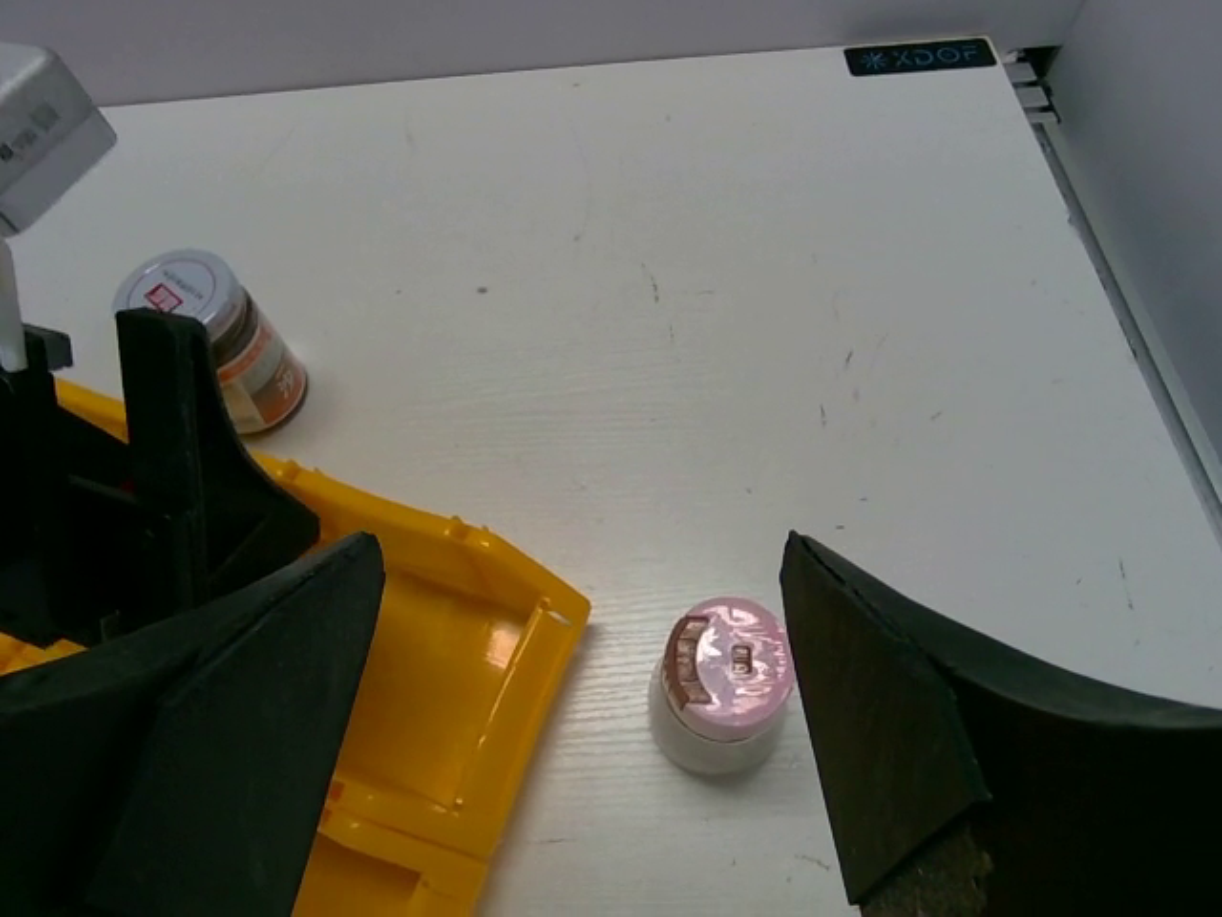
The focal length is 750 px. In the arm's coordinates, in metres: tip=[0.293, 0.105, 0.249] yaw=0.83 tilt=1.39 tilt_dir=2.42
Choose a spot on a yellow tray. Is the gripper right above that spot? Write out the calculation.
Yellow tray: at (478, 635)
Where the gripper would land: (637, 740)
Offset right in the picture ≈ -0.081 m
Offset up in the picture ≈ 0.051 m
Picture right, in the arm's axes = (cos(yaw), sin(yaw)) = (cos(0.83), sin(0.83)) = (0.675, 0.738)
Picture up, in the arm's axes = (-sin(yaw), cos(yaw)) = (-0.738, 0.675)
Move = offset right × picture right + offset up × picture up = -0.081 × (0.675, 0.738) + 0.051 × (-0.738, 0.675) = (-0.092, -0.025) m
Target = tip + move = (0.293, 0.105) + (-0.092, -0.025) = (0.201, 0.080) m
Length of the move = √((-0.092)² + (-0.025)²) = 0.095 m
Lined up (within 0.02 m)? 0.095 ≥ 0.02, so no
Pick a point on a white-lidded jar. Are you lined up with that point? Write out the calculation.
White-lidded jar: at (188, 281)
Where the gripper would land: (637, 740)
Offset right in the picture ≈ -0.223 m
Offset up in the picture ≈ 0.205 m
Picture right, in the arm's axes = (cos(yaw), sin(yaw)) = (cos(0.83), sin(0.83)) = (0.675, 0.738)
Picture up, in the arm's axes = (-sin(yaw), cos(yaw)) = (-0.738, 0.675)
Move = offset right × picture right + offset up × picture up = -0.223 × (0.675, 0.738) + 0.205 × (-0.738, 0.675) = (-0.302, -0.026) m
Target = tip + move = (0.293, 0.105) + (-0.302, -0.026) = (-0.009, 0.079) m
Length of the move = √((-0.302)² + (-0.026)²) = 0.303 m
Lined up (within 0.02 m)? 0.303 ≥ 0.02, so no
